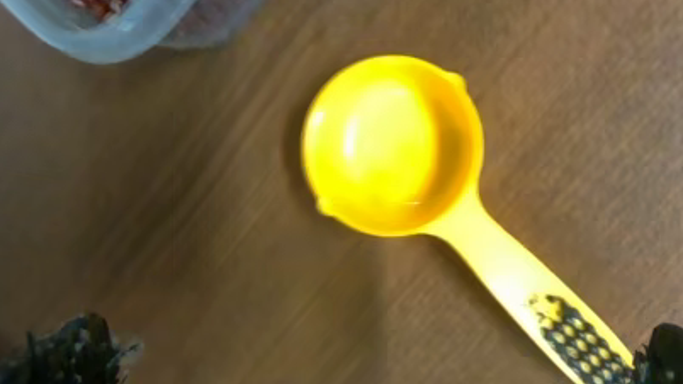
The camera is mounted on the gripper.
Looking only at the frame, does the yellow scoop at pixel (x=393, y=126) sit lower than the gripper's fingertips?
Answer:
no
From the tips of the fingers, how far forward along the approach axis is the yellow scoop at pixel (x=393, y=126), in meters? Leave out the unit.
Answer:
0.133
